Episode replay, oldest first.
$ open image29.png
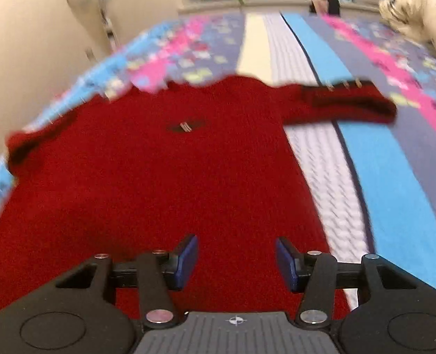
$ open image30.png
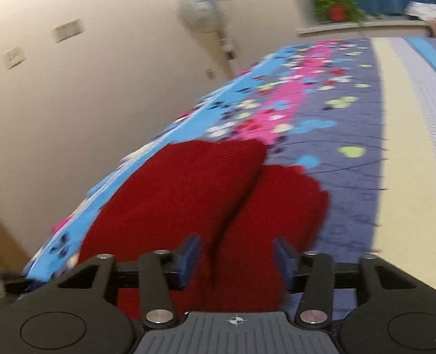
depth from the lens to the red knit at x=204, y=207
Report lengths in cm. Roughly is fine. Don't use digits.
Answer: twenty-five centimetres
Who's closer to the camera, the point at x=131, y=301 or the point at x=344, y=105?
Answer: the point at x=131, y=301
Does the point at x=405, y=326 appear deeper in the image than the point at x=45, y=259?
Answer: no
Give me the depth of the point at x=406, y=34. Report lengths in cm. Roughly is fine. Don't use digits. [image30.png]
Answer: one hundred thirty-two centimetres
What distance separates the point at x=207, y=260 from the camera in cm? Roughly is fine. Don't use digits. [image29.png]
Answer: twenty-five centimetres
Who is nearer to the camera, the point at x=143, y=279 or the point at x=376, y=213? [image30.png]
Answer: the point at x=143, y=279
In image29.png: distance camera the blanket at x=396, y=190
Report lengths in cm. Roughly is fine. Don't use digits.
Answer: twenty-nine centimetres
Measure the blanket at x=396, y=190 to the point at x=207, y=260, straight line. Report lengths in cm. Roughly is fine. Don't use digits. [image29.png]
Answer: twenty-six centimetres
